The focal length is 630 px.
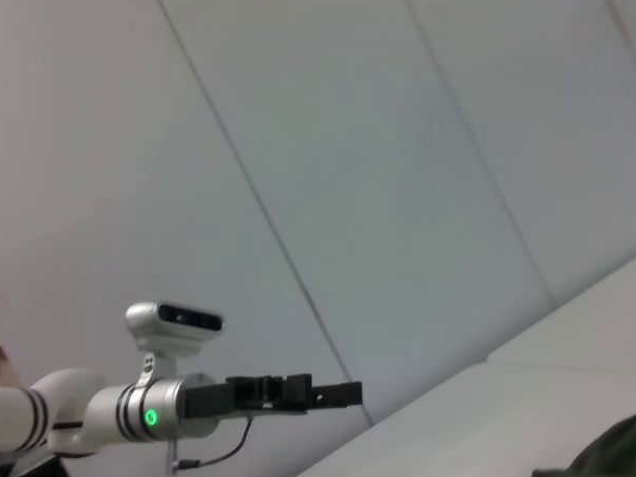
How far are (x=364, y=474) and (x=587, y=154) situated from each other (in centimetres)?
72.7

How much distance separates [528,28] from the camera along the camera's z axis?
115.2 centimetres

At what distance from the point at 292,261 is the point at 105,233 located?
271 millimetres

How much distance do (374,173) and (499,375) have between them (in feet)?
1.206

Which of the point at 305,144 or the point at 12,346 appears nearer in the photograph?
the point at 12,346

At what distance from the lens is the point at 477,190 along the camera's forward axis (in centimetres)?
109.3

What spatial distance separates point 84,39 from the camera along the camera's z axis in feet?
2.964

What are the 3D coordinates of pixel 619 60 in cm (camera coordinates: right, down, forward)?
(56.7, -33.5, 120.0)

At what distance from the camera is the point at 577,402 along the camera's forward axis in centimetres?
70.2

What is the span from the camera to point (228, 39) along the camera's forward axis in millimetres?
973

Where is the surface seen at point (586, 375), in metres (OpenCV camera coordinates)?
(0.320, 0.164, 0.759)

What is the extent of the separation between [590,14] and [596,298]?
1.786 feet

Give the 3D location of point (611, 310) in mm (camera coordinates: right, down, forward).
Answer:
(431, 106, 936)

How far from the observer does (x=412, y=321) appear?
102.1cm

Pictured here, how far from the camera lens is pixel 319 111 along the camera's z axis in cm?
101.2

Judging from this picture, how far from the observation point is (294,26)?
1.010 meters

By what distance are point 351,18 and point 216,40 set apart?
9.06 inches

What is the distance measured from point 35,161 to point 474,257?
69.1cm

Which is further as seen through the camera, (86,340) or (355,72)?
(355,72)

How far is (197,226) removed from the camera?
36.54 inches
